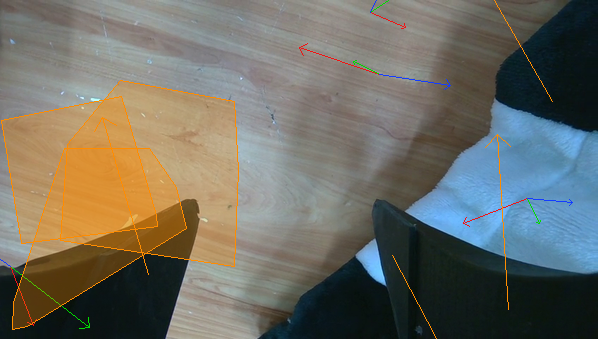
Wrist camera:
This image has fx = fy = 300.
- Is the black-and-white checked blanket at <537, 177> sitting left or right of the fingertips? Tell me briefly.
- Pretty sure it's right.
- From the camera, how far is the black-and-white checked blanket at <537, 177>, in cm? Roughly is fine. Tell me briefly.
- That's 14 cm.
